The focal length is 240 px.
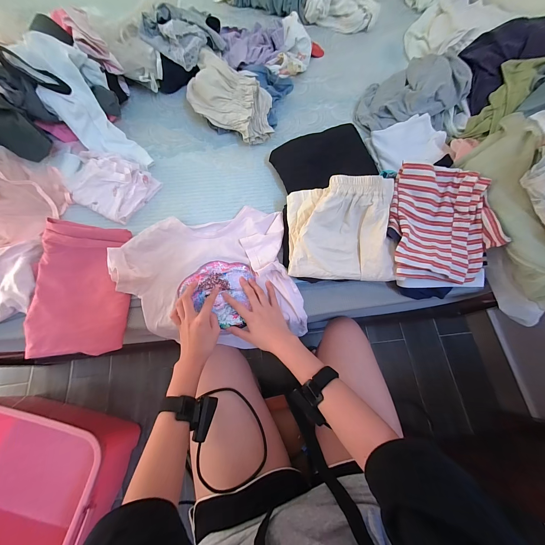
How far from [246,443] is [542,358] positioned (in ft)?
3.157

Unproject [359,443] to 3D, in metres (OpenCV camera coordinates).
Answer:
(0.119, 0.234, 0.334)

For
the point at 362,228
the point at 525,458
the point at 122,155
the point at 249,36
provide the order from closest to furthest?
the point at 362,228 → the point at 122,155 → the point at 249,36 → the point at 525,458

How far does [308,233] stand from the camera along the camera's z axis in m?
0.445

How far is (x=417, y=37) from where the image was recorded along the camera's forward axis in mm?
750

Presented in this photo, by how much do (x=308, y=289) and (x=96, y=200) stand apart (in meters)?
0.510

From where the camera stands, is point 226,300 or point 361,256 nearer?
point 361,256

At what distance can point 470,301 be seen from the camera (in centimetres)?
94.7

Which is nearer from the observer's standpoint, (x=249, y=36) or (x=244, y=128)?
(x=244, y=128)

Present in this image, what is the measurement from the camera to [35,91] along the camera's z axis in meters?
0.528

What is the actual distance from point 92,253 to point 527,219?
31.63 inches

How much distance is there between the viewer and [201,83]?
1.996 ft

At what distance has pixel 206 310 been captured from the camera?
468 mm

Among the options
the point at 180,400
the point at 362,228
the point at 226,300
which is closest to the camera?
the point at 180,400

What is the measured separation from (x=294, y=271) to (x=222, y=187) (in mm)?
295

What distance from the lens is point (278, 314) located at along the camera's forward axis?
483 mm

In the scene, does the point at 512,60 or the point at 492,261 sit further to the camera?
the point at 512,60

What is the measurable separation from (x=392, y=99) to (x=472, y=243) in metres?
0.423

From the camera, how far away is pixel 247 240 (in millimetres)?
529

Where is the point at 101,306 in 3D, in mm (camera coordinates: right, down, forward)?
(-338, 66, 484)

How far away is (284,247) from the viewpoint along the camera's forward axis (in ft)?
1.761

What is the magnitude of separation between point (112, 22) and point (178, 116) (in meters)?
0.279

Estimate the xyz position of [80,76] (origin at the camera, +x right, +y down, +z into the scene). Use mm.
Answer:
(-427, -435, 543)
